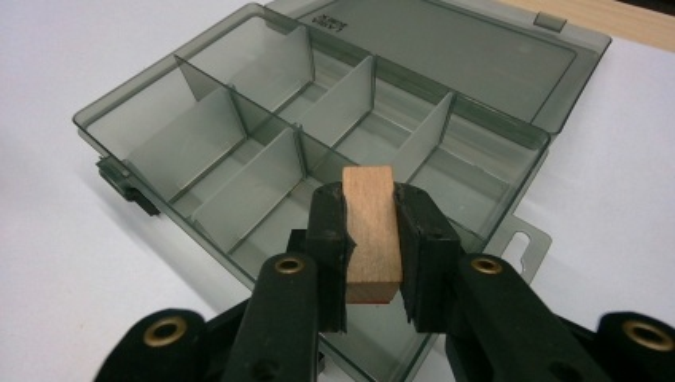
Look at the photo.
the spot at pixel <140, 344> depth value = 0.05 m
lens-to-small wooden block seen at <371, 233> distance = 0.08 m
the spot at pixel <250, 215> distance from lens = 0.17 m
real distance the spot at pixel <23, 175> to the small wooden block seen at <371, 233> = 0.24 m
